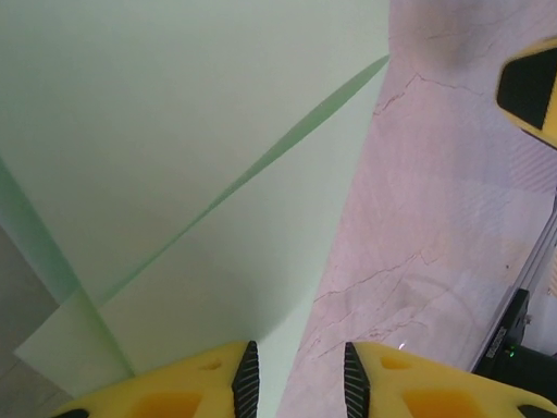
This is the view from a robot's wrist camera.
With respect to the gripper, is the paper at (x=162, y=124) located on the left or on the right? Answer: Left.
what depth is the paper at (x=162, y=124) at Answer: About 87 mm.
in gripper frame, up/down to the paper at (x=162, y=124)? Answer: Up 48 mm.
